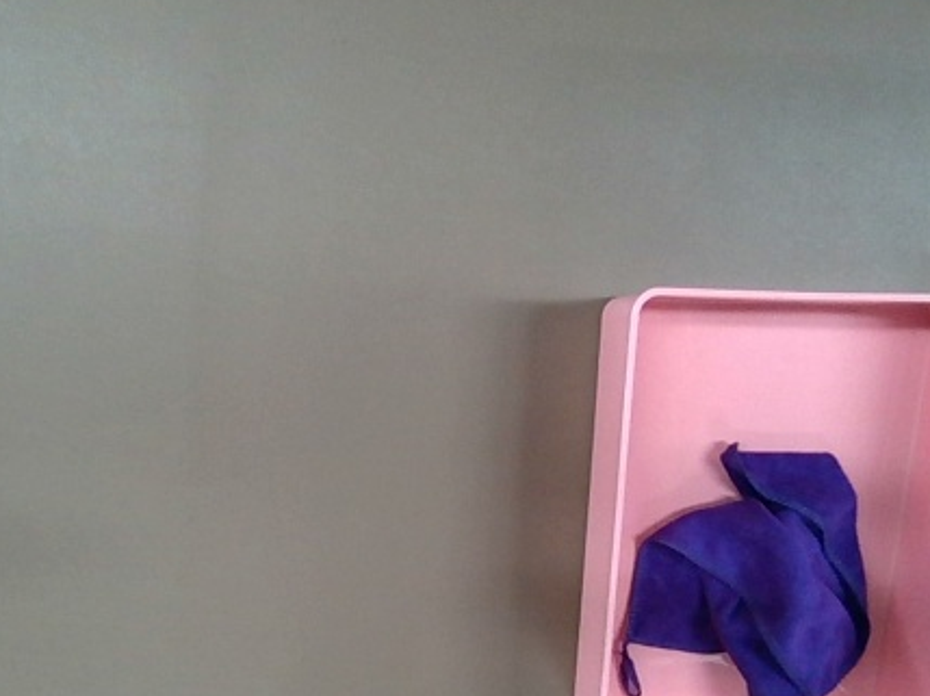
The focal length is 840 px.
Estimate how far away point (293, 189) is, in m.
0.54
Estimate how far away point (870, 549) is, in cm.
59.7
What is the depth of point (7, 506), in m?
0.58
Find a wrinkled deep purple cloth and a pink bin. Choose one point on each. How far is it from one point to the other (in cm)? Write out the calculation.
Wrinkled deep purple cloth: at (753, 577), depth ≈ 56.4 cm
Pink bin: at (926, 391), depth ≈ 57.0 cm
Gap across the image ≈ 17.6 cm
Depth gap = 57.0 - 56.4 = 0.6 cm
Total distance = √(gap across the image² + depth gap²) = √(17.6² + 0.6²) = 17.6 cm
